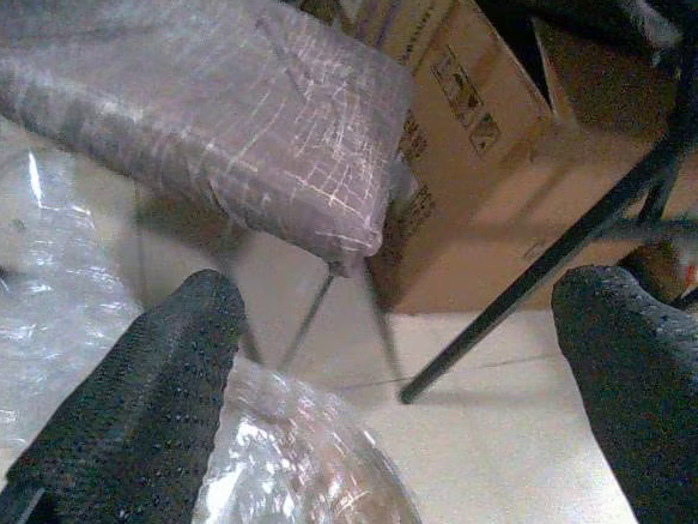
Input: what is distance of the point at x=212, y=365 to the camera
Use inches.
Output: About 3.4 inches.
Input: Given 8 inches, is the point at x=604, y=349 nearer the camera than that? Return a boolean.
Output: True
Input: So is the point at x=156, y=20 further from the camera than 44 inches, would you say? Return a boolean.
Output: False
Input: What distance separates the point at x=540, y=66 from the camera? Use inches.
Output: About 26.9 inches.
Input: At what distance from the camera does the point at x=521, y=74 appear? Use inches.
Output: About 27.0 inches.
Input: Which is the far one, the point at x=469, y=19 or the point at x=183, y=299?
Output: The point at x=469, y=19.
